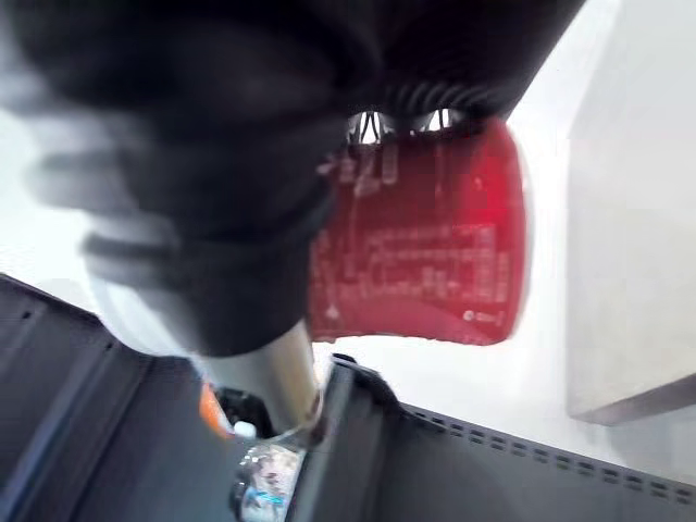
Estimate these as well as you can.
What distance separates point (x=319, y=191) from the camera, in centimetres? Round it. about 6 centimetres
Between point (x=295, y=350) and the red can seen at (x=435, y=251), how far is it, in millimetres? about 42 millimetres
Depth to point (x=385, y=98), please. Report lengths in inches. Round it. about 3 inches
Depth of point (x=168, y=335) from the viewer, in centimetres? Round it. about 7 centimetres
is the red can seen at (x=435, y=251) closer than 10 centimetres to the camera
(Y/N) Y
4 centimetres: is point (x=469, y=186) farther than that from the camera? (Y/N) Y
